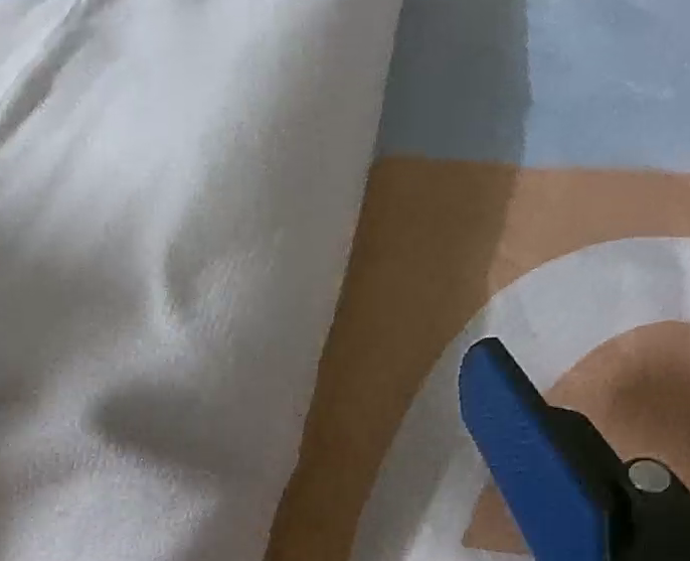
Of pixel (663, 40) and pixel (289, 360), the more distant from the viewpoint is pixel (663, 40).
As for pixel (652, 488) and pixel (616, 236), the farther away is pixel (616, 236).
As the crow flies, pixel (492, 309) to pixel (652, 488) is 0.088 m.
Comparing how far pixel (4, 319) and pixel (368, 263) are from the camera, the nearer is pixel (4, 319).
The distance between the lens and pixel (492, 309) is 0.165 m.
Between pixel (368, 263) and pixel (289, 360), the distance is 0.047 m.
